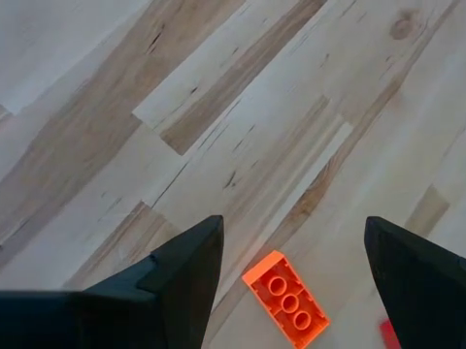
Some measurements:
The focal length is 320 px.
### In gripper-forward terms, how far away is the orange block located at (272, 279) from the tips? Roughly is fine.
8 centimeters

### Exercise: find the lateral displacement from the fingertips to the orange block located at (272, 279). Roughly is fine.
1 centimeter left

